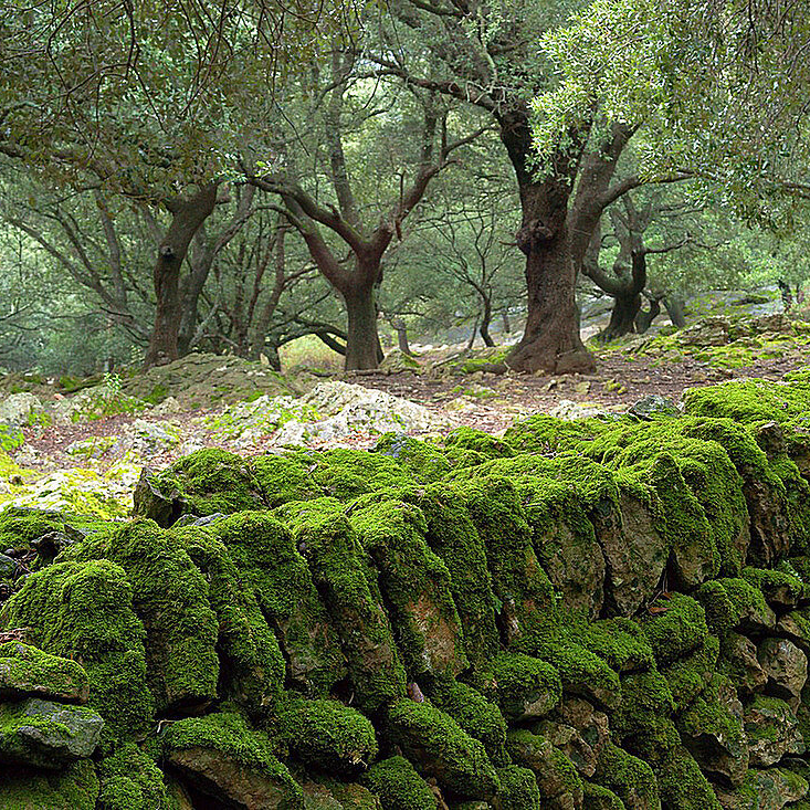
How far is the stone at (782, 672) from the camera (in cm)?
396.1
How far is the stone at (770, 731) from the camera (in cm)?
377.5
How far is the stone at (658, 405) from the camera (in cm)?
550.4
